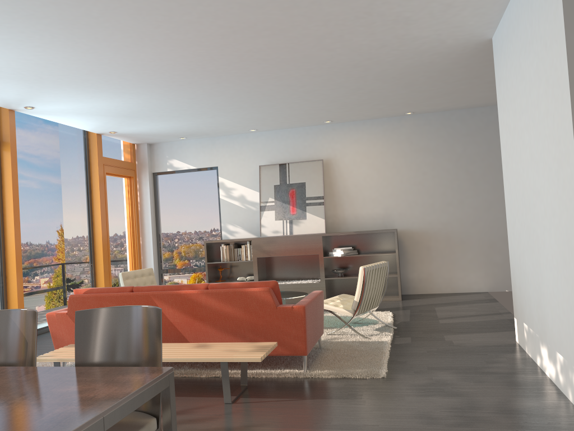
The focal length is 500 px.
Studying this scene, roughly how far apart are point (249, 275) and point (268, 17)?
5749mm

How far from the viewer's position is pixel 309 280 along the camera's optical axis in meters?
8.47

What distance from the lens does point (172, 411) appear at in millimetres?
2244

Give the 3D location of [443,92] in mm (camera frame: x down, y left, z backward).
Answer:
(-1749, -2319, -7357)

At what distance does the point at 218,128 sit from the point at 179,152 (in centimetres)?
137

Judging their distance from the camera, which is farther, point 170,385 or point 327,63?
point 327,63

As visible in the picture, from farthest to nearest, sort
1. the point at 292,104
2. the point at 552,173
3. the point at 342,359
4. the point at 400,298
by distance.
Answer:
1. the point at 400,298
2. the point at 292,104
3. the point at 342,359
4. the point at 552,173

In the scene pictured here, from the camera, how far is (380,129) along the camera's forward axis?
889cm

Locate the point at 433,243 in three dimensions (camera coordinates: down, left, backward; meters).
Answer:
(0.56, -2.55, -8.65)

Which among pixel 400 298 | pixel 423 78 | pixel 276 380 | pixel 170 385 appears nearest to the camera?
pixel 170 385

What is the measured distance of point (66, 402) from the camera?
187cm

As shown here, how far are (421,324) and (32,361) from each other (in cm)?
473

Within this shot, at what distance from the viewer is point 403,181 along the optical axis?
8.78 m

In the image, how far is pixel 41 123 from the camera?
7574mm

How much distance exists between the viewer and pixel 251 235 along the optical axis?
943cm

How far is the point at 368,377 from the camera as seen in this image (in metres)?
4.20

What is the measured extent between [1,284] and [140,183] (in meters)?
3.69

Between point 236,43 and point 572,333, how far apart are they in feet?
12.4

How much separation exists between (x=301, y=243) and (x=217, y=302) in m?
4.17

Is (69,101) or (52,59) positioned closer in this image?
(52,59)

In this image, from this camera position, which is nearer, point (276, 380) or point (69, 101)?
point (276, 380)

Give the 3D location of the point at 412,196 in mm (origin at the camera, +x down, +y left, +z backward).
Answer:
(-264, -2204, -8746)

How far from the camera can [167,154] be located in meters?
9.86
